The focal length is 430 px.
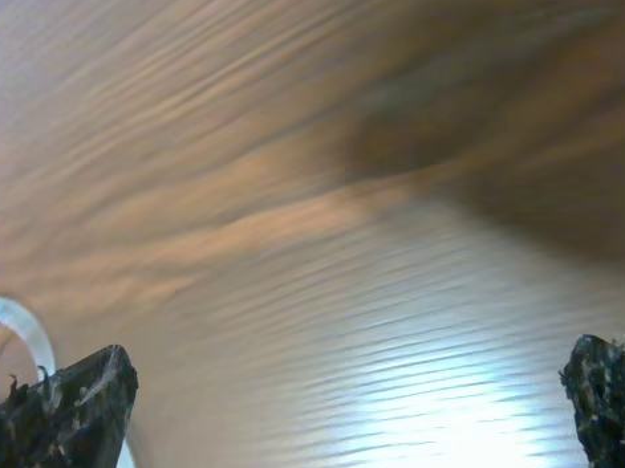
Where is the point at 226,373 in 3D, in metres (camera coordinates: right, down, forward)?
(-0.039, 0.064, 0.202)

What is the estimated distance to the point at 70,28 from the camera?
0.785 ft

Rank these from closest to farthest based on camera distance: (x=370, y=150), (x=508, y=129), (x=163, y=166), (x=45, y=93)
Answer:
(x=508, y=129) → (x=370, y=150) → (x=163, y=166) → (x=45, y=93)

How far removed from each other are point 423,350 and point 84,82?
0.719 feet

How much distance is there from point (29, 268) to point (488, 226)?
25.4 centimetres

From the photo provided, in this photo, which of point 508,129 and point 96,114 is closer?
point 508,129

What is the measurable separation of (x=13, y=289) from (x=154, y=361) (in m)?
0.11

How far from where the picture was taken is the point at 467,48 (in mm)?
151

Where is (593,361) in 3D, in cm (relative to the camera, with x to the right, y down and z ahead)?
(5.6, 2.5, 8.1)

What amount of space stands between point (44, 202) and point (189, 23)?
0.437ft

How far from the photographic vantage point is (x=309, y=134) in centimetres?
18.0

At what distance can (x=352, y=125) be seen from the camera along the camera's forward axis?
17.1 cm

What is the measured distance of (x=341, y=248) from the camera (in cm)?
17.5

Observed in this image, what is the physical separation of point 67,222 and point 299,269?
0.14m

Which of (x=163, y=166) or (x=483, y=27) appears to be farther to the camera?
(x=163, y=166)

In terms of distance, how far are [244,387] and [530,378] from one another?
0.12 metres

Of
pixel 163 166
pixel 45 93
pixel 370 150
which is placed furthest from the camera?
pixel 45 93

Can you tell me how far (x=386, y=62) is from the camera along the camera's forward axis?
164 mm

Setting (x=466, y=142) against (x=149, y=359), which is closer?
(x=466, y=142)

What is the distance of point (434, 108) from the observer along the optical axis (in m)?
0.16

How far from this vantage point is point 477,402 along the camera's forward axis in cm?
15.4

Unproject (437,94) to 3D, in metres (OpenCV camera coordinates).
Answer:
(0.046, -0.052, 0.156)

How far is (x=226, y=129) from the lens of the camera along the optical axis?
0.20m
